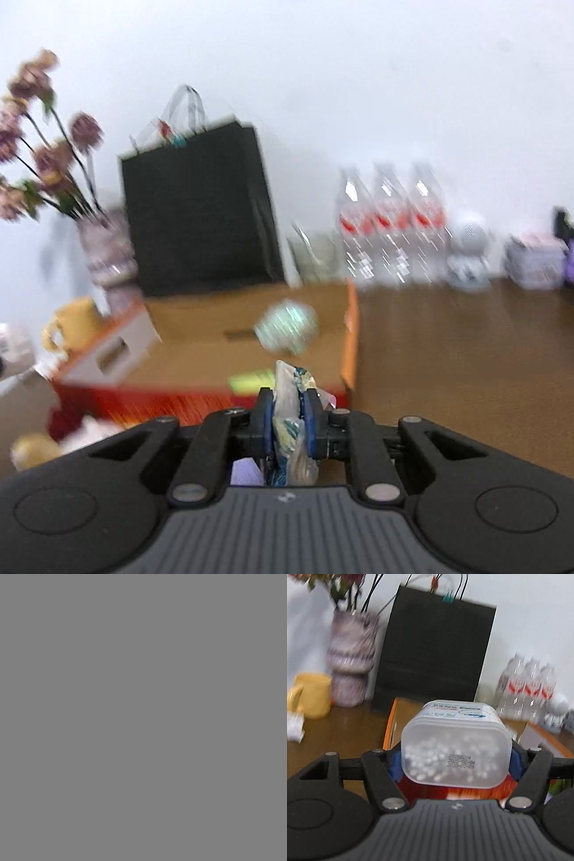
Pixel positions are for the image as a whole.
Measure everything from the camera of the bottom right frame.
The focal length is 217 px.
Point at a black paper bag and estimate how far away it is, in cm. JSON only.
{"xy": [436, 649], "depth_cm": 52.2}
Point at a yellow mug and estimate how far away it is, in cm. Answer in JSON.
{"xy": [310, 694], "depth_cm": 38.3}
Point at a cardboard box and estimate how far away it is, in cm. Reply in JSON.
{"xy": [391, 724], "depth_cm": 33.1}
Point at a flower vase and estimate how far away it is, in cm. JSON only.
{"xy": [352, 658], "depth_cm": 47.4}
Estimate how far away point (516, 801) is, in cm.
6.0
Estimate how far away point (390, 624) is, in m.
0.487
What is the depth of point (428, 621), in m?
0.507
